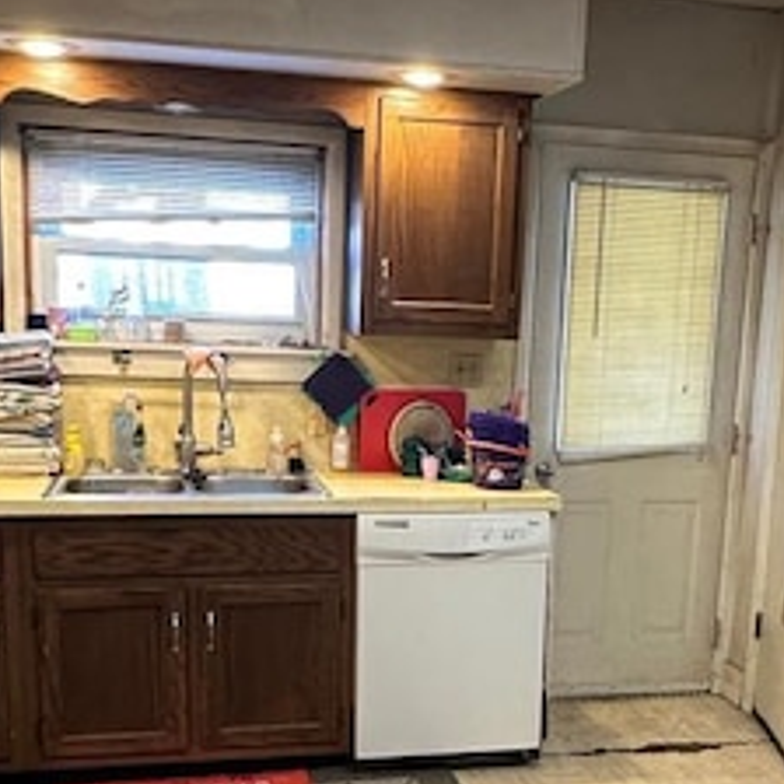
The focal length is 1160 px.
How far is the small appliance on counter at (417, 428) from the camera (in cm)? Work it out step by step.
Edge pixels: (354, 430), (466, 430)
Physical span ≈ 38.5 cm
Span in pixels = 466 - 354 = 112 px
Depth = focal length · physical span / span in pixels = 1160 · 38.5 / 112 = 398.8 cm
